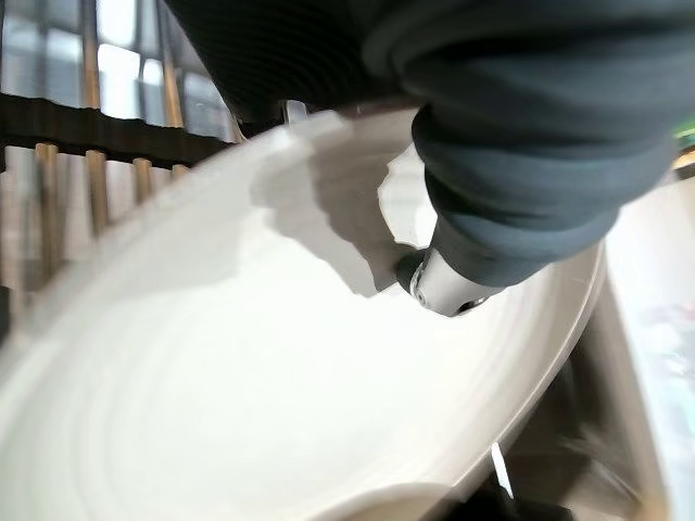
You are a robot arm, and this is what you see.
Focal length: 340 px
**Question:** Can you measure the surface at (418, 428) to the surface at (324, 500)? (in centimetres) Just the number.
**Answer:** 6.0

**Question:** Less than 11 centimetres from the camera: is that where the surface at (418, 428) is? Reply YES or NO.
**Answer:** NO

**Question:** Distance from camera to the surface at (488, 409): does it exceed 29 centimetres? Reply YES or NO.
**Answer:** NO

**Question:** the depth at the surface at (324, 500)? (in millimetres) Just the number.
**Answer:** 160

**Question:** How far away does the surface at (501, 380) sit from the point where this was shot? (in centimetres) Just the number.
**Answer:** 18.8

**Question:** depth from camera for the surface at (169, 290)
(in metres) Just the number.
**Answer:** 0.082

